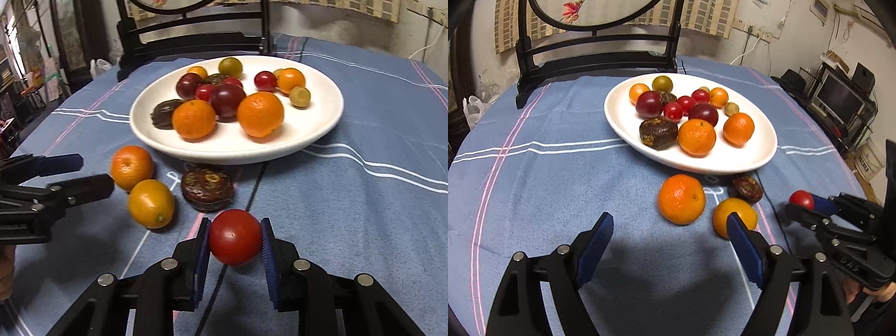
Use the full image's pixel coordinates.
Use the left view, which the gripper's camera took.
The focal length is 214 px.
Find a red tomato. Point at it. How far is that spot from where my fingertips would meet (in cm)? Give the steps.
Where the fingertips would meet: at (238, 228), depth ≈ 12.9 cm
Red tomato: at (235, 237), depth ≈ 10.0 cm
Forward = object depth - fingertip depth = 10.0 - 12.9 = -2.9 cm
Right of the fingertips ≈ -0.1 cm
Down from the fingertips ≈ -0.4 cm
Distance = √(forward² + right² + down²) = √((-2.9)² + (-0.1)² + (-0.4)²) = 2.9 cm
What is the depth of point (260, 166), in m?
0.195
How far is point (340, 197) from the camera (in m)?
0.161
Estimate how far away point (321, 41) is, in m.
0.471
